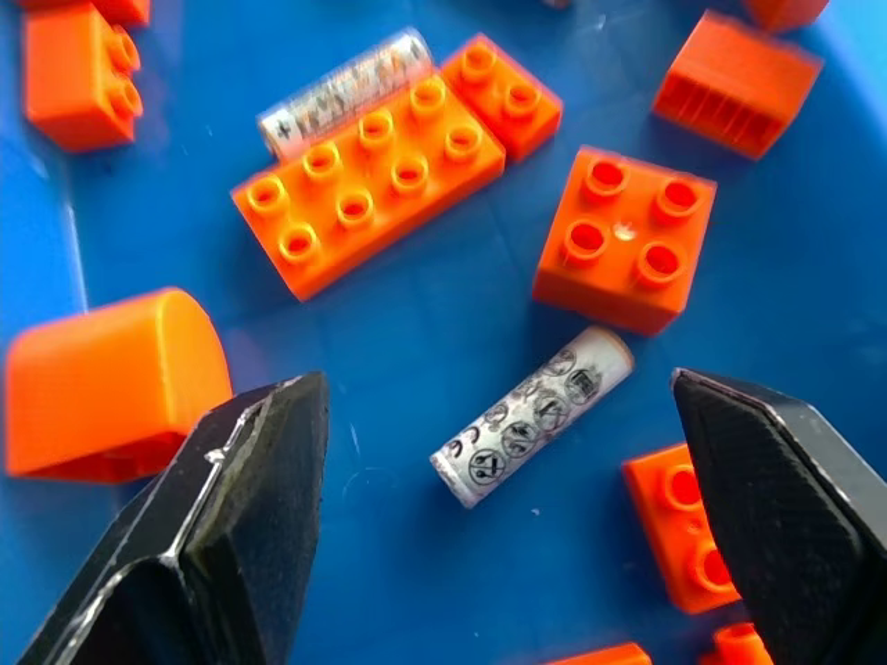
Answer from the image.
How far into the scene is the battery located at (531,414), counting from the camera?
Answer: Approx. 11.8 cm
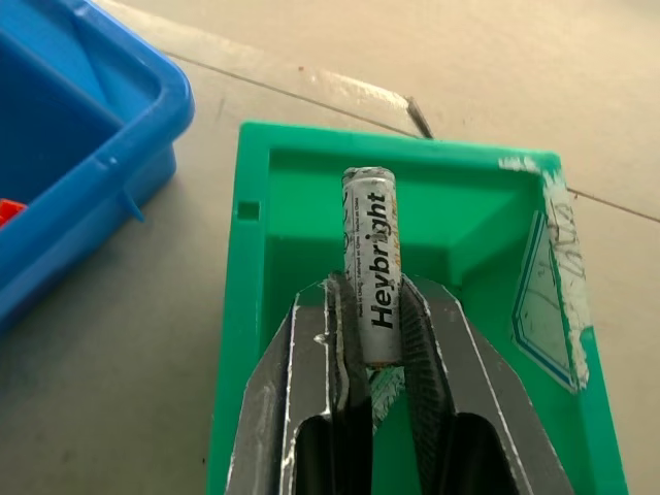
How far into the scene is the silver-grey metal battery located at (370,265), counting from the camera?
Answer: Approx. 9.2 cm
